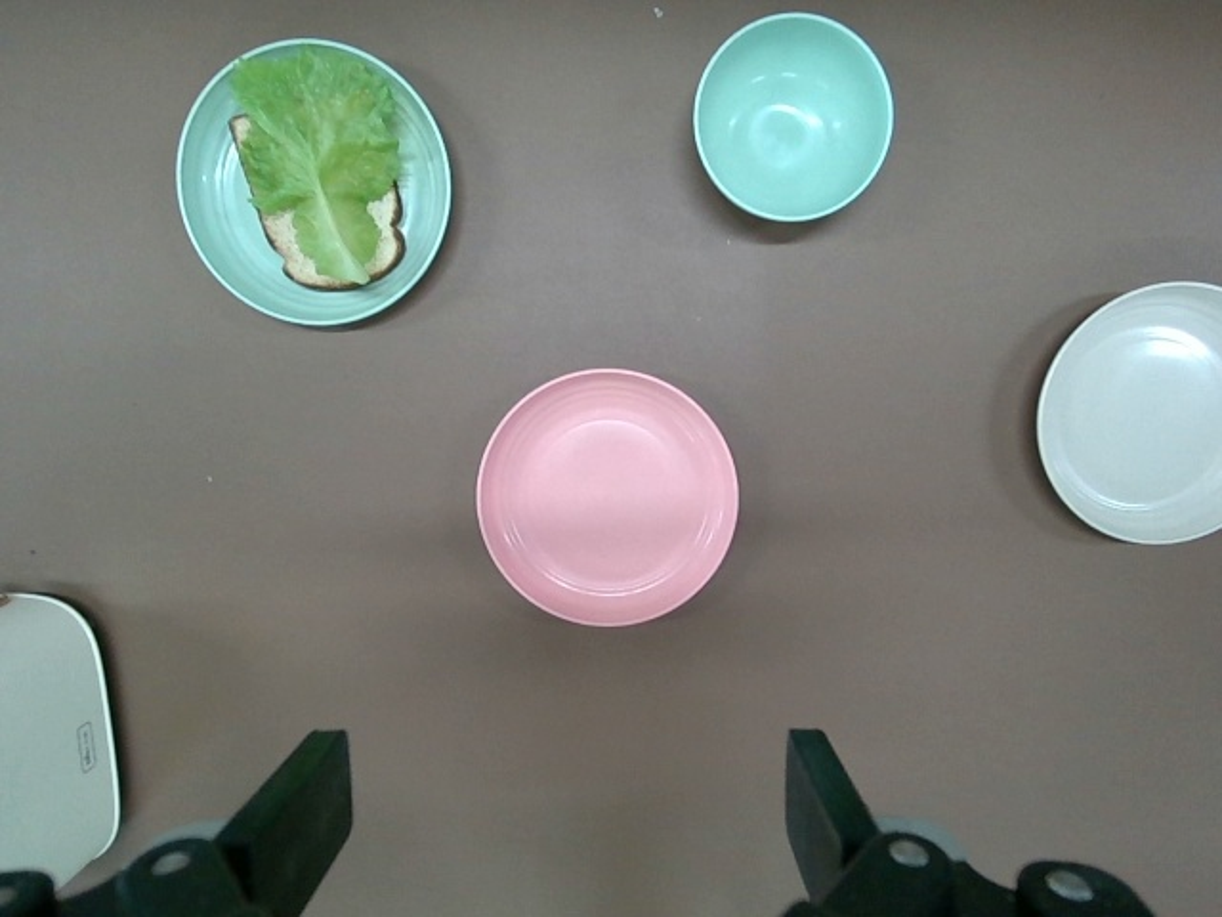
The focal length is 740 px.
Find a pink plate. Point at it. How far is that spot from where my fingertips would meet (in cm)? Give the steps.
Where the fingertips would meet: at (570, 746), depth ≈ 16.4 cm
Pink plate: at (608, 486), depth ≈ 57.9 cm
Forward = object depth − fingertip depth = 57.9 − 16.4 = 41.5 cm
Right of the fingertips ≈ 0.3 cm
Down from the fingertips ≈ -4.7 cm
Total distance = √(forward² + right² + down²) = √(41.5² + 0.3² + (-4.7)²) = 41.8 cm
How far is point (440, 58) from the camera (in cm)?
54.0
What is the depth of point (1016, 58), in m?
0.535
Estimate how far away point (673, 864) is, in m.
0.623
